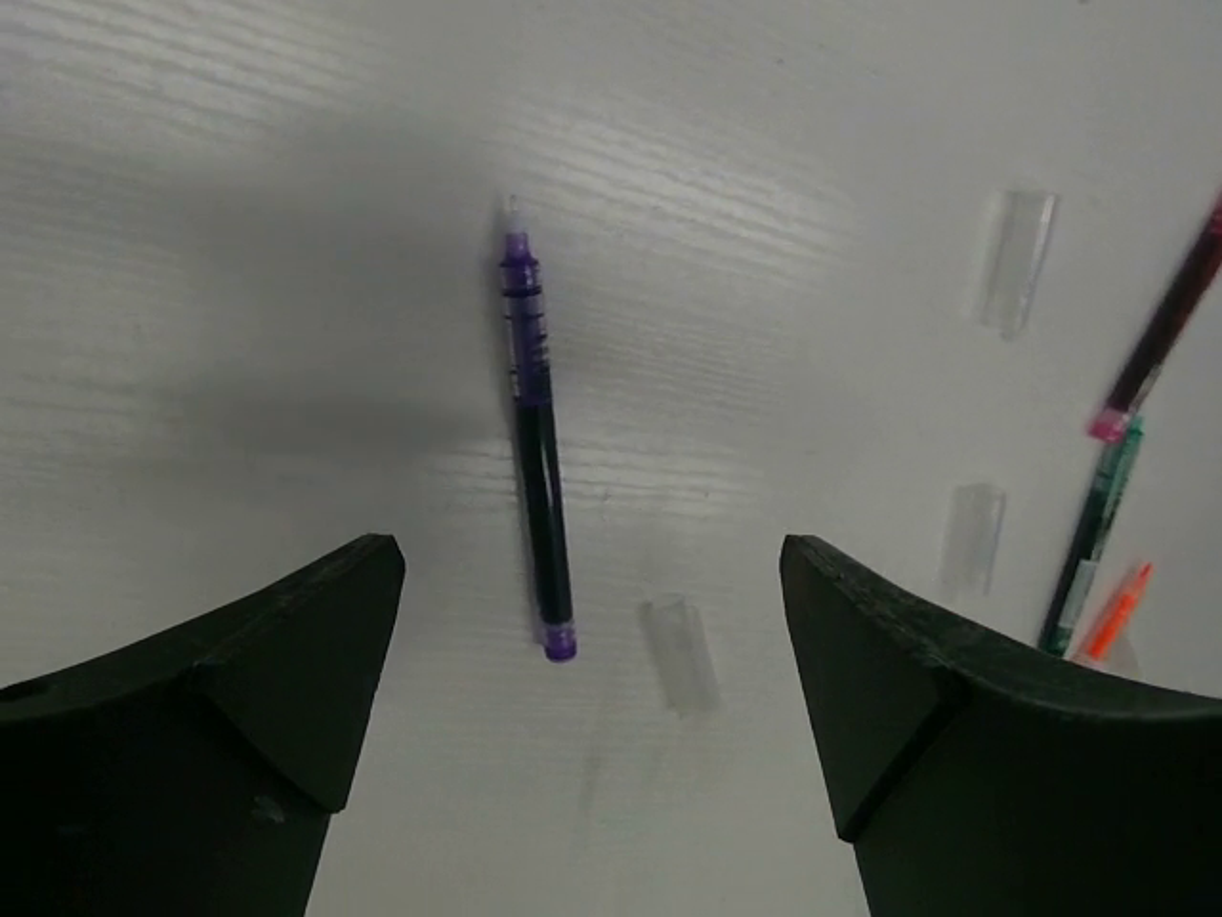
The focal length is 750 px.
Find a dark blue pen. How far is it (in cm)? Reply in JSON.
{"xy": [535, 459], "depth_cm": 18.5}
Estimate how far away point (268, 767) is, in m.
0.096
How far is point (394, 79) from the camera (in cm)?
14.9
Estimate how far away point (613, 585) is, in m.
0.213
